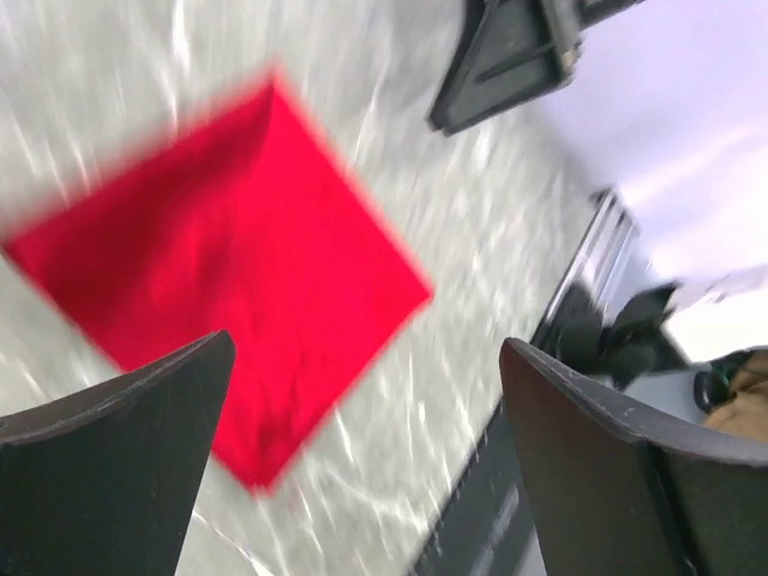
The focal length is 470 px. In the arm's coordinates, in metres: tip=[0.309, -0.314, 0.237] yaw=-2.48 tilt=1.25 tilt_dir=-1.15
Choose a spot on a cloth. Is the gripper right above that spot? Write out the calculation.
Cloth: at (235, 231)
Spot straight below the gripper: (195, 389)
Error right in the image ~ 0.013 m
Error up in the image ~ 0.118 m
Image right, in the arm's axes = (cos(yaw), sin(yaw)) = (cos(-2.48), sin(-2.48)) = (-0.789, -0.614)
Image up, in the arm's axes = (-sin(yaw), cos(yaw)) = (0.614, -0.789)
Move = error right * image right + error up * image up = 0.013 * (-0.789, -0.614) + 0.118 * (0.614, -0.789) = (0.062, -0.101) m
Goal = tip + move = (0.309, -0.314) + (0.062, -0.101) = (0.371, -0.415) m
Length of the move = sqrt(0.062**2 + (-0.101)**2) = 0.119 m
Lined up (within 0.02 m)? 0.119 >= 0.02, so no
